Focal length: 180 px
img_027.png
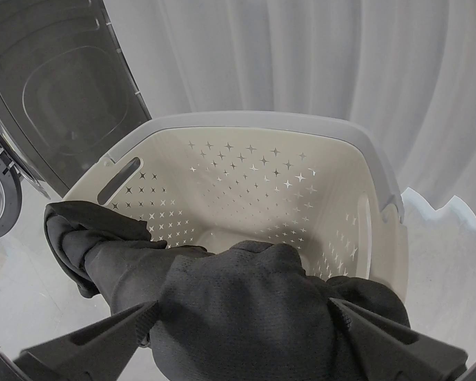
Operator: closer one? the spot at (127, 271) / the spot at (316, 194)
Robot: The spot at (127, 271)
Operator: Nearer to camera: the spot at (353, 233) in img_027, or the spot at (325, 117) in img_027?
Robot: The spot at (353, 233) in img_027
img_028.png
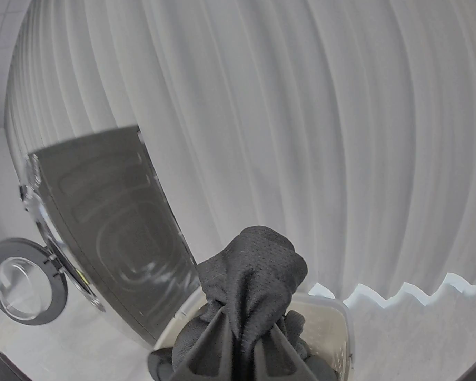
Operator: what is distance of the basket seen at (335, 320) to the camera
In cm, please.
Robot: About 29.7 cm
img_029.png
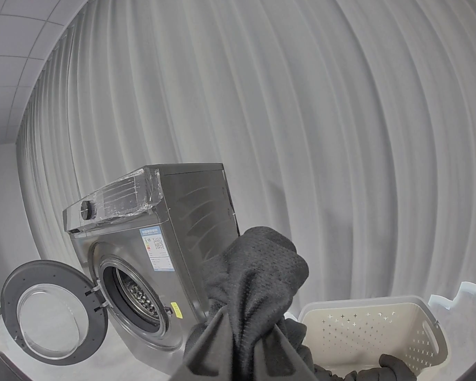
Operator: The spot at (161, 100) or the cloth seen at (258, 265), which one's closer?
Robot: The cloth seen at (258, 265)
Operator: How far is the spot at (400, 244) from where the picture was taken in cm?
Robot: About 52.3 cm
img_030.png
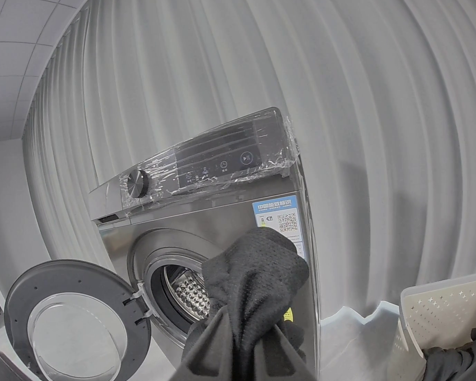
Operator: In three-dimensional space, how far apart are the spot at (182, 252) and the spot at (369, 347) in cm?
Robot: About 85.3 cm
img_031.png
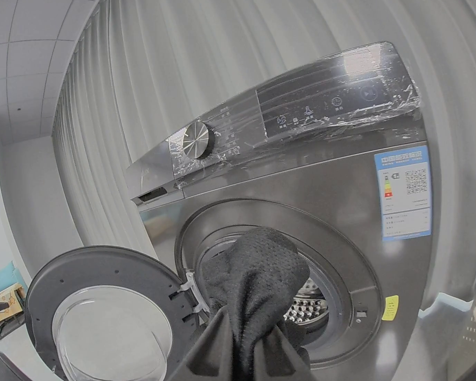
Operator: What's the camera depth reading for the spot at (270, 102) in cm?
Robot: About 22.8 cm
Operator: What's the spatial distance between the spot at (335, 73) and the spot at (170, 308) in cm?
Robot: About 56.0 cm
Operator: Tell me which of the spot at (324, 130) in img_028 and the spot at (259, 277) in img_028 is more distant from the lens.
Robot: The spot at (324, 130) in img_028
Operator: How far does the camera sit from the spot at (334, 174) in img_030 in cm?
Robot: About 66.2 cm
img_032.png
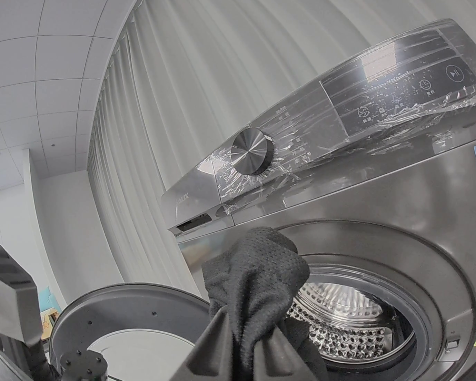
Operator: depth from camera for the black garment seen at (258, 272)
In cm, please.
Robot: About 7.4 cm
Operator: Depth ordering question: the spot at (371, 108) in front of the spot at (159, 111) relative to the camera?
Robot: Yes
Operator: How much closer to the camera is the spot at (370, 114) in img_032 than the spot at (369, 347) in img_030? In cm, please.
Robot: 31.6 cm
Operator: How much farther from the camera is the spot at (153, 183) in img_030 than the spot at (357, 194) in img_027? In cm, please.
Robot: 15.7 cm
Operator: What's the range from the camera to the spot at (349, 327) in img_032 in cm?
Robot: About 39.7 cm
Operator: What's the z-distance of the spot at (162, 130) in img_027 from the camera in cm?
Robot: About 33.3 cm
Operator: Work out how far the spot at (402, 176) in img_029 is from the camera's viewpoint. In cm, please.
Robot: About 50.7 cm
